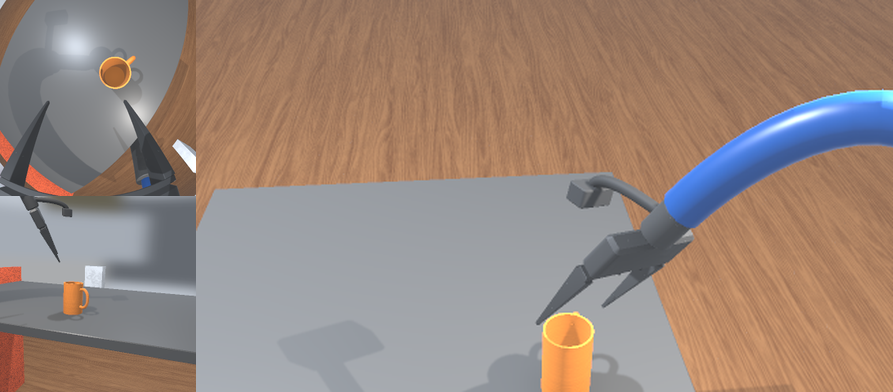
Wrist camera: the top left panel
From the camera's viewpoint, the closer of the spot at pixel <146, 37> and the spot at pixel <25, 22> is the spot at pixel <146, 37>.
A string stretched from the spot at pixel <17, 50> to the mug located at <116, 72> would measure 49 centimeters.
The mug located at <116, 72> is at a depth of 31 centimeters.
The distance between the lens and the spot at pixel <17, 50> is 36 centimeters.
From where the picture was taken, the spot at pixel <119, 90> is about 32 centimeters away.
